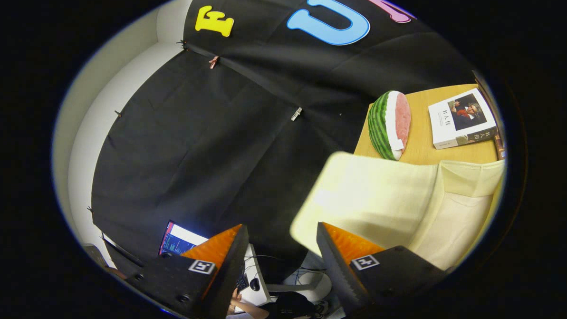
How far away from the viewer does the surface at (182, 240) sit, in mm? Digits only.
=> 542
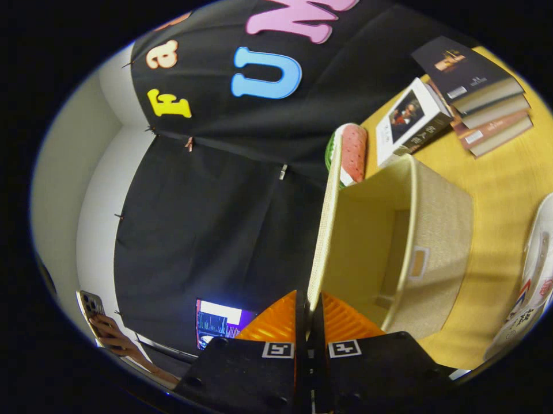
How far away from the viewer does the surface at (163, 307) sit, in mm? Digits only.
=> 930
